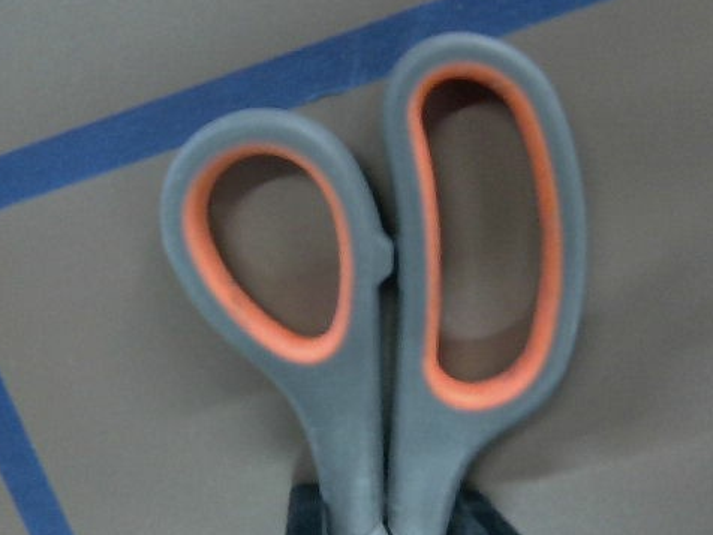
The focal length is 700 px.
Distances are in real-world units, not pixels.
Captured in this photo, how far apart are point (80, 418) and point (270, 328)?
0.050 metres

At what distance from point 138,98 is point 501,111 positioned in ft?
0.231

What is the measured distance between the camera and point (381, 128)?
0.134 metres

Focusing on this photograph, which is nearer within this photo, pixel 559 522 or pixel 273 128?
pixel 273 128

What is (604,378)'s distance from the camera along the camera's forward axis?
143mm

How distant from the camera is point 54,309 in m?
0.146

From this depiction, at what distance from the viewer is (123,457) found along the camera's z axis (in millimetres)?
153

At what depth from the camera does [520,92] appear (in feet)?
0.421

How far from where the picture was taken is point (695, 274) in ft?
0.453

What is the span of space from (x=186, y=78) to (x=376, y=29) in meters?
0.038

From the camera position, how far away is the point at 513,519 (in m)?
0.151

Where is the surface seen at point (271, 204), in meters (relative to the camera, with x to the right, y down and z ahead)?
(-0.017, -0.012, 0.137)

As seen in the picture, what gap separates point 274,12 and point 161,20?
2.2 cm

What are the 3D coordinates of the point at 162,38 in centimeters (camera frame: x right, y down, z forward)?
(-3.8, -4.4, 13.4)

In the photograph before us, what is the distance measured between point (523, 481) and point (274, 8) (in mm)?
109

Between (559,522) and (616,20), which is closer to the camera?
(616,20)

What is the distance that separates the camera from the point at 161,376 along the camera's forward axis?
0.486ft

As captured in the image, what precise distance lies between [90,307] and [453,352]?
77mm

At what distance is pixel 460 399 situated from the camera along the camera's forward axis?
0.138 meters

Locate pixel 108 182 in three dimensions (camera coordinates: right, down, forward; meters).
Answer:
(-0.050, -0.017, 0.140)
